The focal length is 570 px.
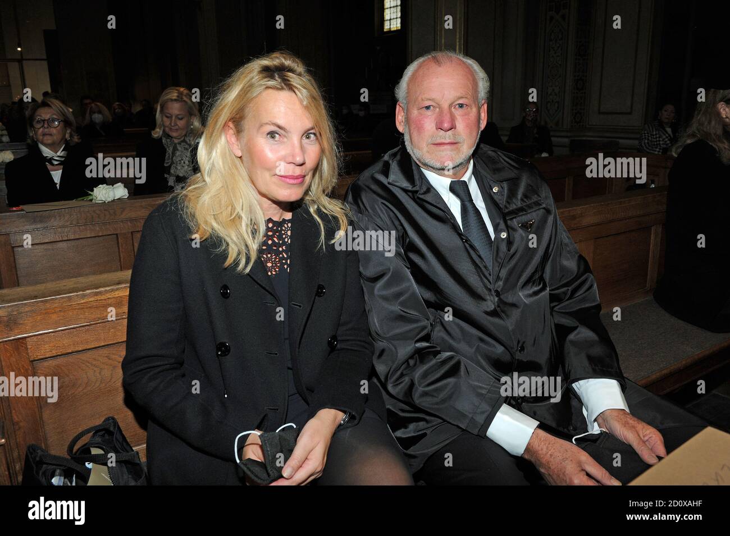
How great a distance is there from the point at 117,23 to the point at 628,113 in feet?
52.0

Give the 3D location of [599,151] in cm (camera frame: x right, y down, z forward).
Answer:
(281, -139, 685)

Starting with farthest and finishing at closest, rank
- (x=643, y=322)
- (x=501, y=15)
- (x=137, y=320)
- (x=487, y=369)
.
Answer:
(x=501, y=15) > (x=643, y=322) > (x=487, y=369) > (x=137, y=320)

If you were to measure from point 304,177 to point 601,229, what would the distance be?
2.04 m

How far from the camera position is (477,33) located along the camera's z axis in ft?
31.5

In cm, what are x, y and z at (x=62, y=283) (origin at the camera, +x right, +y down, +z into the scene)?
(-95, 5, 179)

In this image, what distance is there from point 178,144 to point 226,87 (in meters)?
3.35

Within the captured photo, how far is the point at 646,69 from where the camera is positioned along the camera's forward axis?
8.53m

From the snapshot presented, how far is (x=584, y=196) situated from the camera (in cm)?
589

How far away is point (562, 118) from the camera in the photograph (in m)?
9.73

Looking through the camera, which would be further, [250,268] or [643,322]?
[643,322]

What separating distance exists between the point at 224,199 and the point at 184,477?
0.77 meters

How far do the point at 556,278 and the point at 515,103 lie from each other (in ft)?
28.9

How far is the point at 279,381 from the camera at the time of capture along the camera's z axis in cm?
158

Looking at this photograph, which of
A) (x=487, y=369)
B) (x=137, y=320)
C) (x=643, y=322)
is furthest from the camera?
(x=643, y=322)

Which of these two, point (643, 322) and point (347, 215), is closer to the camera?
point (347, 215)

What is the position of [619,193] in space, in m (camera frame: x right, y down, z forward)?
(1.46, -0.43, 3.28)

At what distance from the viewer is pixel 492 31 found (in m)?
9.70

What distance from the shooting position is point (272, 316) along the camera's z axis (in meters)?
1.61

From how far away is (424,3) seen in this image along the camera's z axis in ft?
19.7

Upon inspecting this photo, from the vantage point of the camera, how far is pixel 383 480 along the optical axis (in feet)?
4.73

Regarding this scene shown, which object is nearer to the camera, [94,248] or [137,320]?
[137,320]

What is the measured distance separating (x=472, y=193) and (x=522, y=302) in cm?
42
